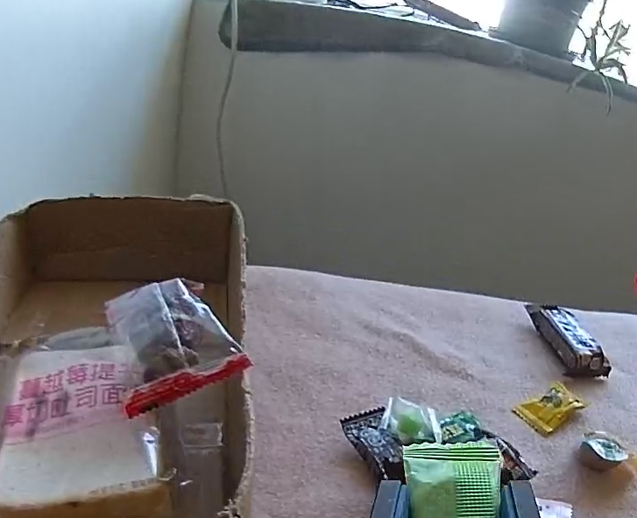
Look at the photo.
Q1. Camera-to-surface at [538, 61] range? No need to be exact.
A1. Somewhere near 72 cm.

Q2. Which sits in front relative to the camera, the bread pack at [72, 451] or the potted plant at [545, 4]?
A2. The nearer one is the bread pack.

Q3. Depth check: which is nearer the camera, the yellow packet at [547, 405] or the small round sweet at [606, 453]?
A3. The small round sweet, it seems.

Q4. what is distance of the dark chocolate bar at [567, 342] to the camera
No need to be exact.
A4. About 35 cm from the camera.

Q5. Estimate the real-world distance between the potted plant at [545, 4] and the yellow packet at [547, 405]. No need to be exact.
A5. roughly 66 cm

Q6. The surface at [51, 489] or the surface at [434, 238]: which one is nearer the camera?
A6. The closer one is the surface at [51, 489].

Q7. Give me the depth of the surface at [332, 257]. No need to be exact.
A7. 87 cm, roughly.

